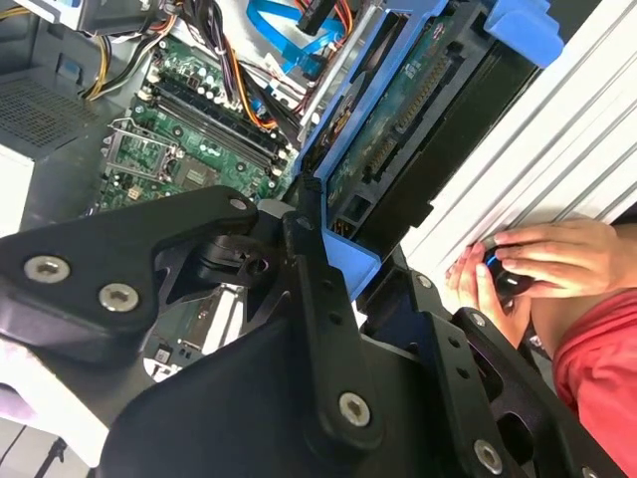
the point at (126,105) depth (from camera): 41.6 cm
the point at (359,172) depth (from camera): 12.2 cm
the point at (503,322) depth (from camera): 47.3 cm
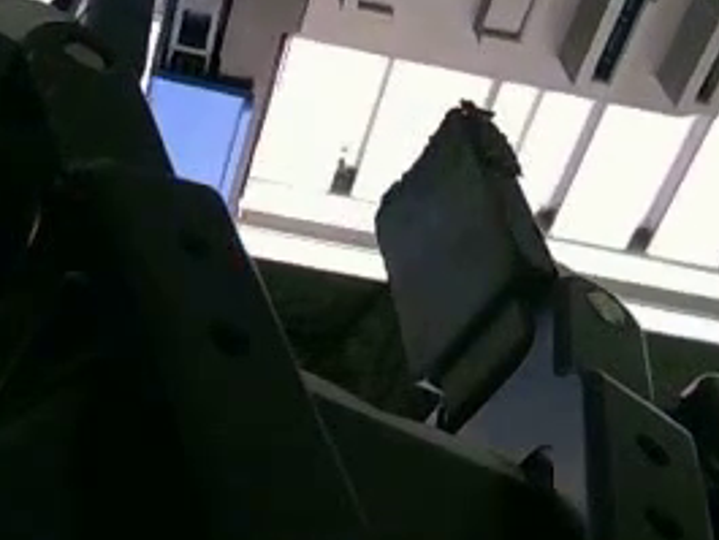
the point at (704,259) depth (from camera): 44.7 cm
the point at (685,55) depth (from camera): 36.3 cm
the point at (199,259) depth (from camera): 8.6 cm
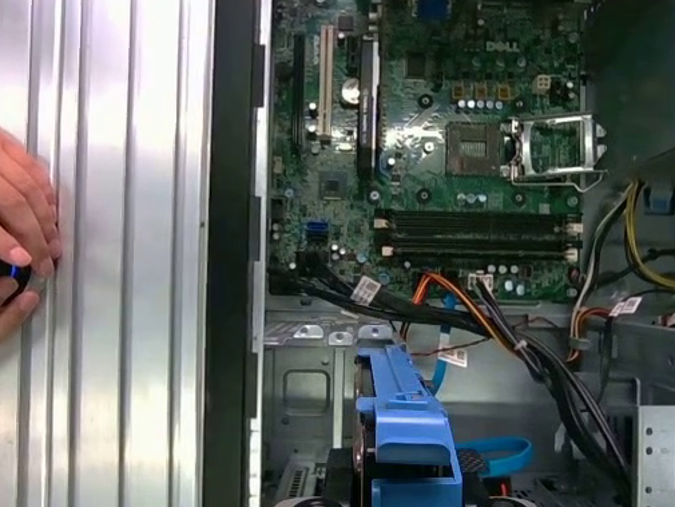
the point at (183,143) depth (from camera): 44.2 cm
the point at (239,460) depth (from camera): 25.2 cm
the point at (636,363) depth (from camera): 32.4 cm
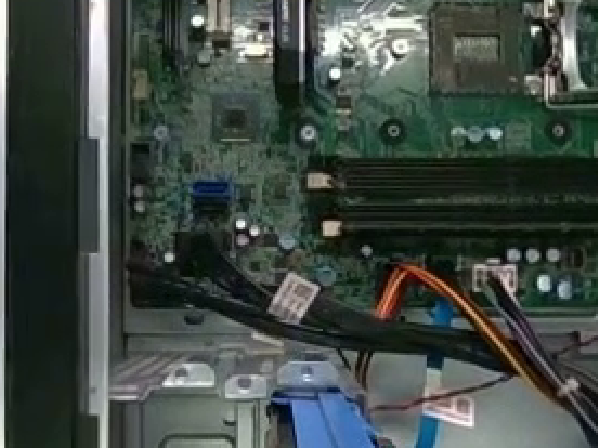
the point at (29,107) depth (from camera): 23.4 cm
the point at (551,394) depth (from camera): 33.4 cm
the point at (501,98) depth (from camera): 39.7 cm
